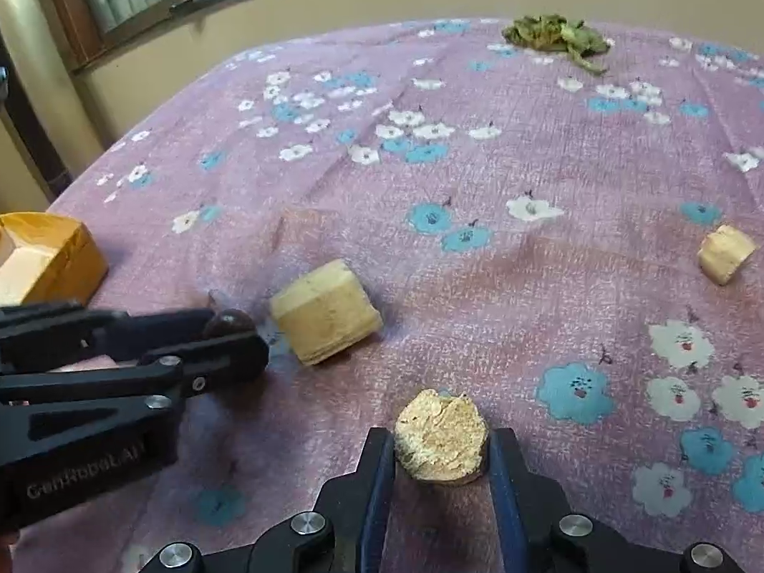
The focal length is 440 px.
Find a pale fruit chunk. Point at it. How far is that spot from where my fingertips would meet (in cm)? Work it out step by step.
Where the fingertips would meet: at (439, 448), depth ≈ 12.9 cm
Pale fruit chunk: at (439, 435), depth ≈ 12.0 cm
Ahead = object depth - fingertip depth = 12.0 - 12.9 = -0.9 cm
Right of the fingertips ≈ 0.0 cm
Down from the fingertips ≈ -0.6 cm
Total distance = sqrt(ahead^2 + right^2 + down^2) = sqrt((-0.9)^2 + 0.0^2 + (-0.6)^2) = 1.1 cm
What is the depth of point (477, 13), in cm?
94.4
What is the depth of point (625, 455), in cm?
12.9
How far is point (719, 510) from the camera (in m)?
0.110
